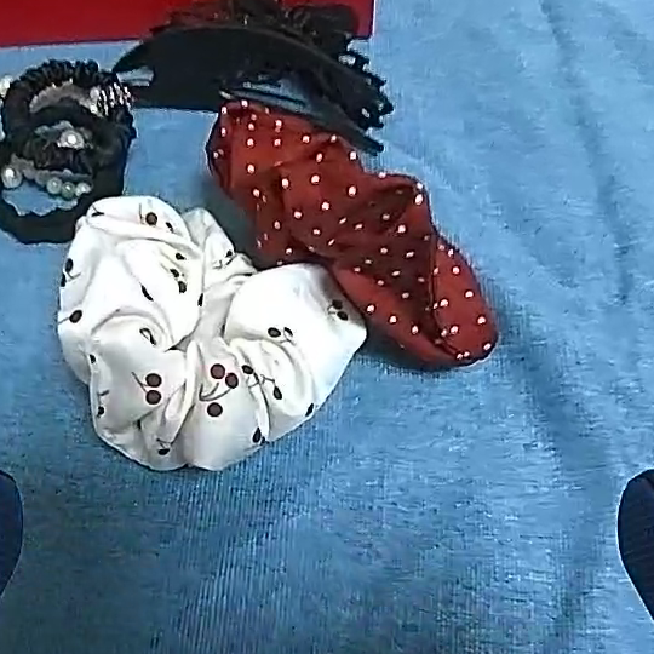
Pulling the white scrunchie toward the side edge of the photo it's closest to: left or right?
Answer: left
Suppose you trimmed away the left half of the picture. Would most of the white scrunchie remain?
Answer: no
